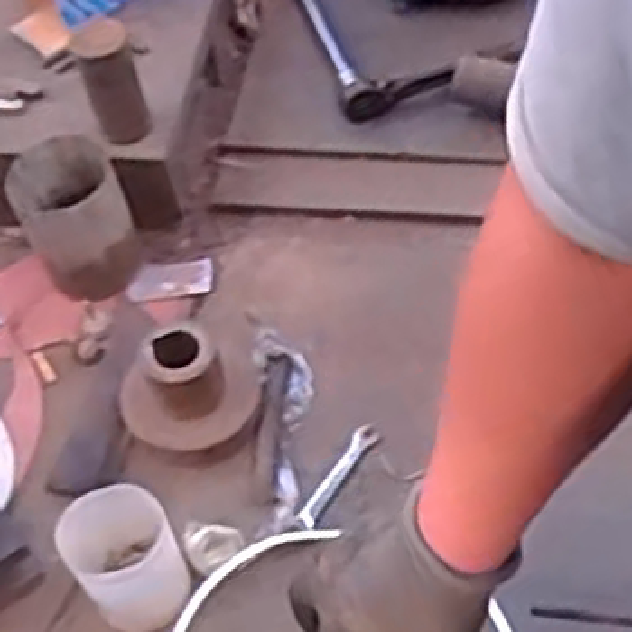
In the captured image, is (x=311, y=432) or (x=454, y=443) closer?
(x=454, y=443)

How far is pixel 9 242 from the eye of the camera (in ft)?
3.86

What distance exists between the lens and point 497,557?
587 millimetres

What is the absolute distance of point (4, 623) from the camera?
886 millimetres

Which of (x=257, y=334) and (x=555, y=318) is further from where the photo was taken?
(x=257, y=334)

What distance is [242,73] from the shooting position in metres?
1.28

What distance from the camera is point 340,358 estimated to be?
1012 millimetres

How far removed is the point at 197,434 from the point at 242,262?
0.684 ft

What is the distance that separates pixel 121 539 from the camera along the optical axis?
0.85 meters

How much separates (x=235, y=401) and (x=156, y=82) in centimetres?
39.1

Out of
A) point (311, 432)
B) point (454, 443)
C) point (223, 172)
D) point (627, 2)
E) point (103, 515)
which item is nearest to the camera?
point (627, 2)

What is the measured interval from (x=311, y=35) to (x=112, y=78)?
323mm

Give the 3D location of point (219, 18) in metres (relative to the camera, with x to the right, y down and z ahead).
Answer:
(-0.103, -0.317, 1.273)

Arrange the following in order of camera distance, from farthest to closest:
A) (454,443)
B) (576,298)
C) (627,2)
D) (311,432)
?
(311,432), (454,443), (576,298), (627,2)

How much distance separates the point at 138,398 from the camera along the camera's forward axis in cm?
97.3

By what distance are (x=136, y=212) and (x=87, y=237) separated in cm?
10.1

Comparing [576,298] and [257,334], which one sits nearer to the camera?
[576,298]

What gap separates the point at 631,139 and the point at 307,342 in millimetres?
690

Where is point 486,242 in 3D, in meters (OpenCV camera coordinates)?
(0.071, -0.030, 0.476)

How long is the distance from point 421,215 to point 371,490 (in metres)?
0.31

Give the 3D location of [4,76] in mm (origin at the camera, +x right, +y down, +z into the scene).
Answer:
(-307, -233, 1167)

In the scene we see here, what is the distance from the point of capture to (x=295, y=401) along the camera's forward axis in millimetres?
989

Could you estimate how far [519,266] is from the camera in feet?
1.52
